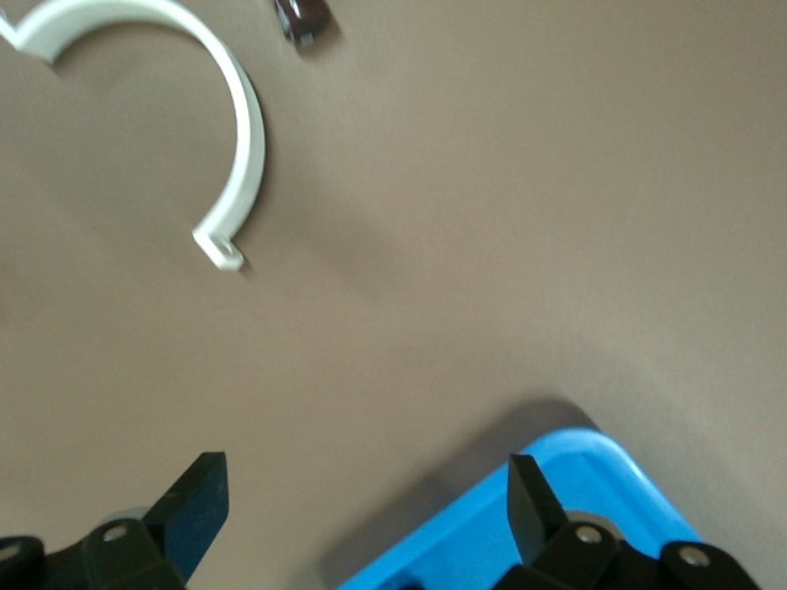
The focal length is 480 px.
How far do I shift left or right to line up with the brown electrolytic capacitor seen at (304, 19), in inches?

1.6 in to the left

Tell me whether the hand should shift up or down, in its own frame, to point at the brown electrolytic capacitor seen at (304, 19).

Up

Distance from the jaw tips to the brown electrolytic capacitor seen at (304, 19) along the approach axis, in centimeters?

~11.6 cm

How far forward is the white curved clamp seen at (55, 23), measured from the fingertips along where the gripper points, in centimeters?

~13.4 cm

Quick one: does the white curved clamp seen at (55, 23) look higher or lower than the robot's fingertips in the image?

Higher

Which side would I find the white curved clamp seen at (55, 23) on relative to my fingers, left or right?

Left

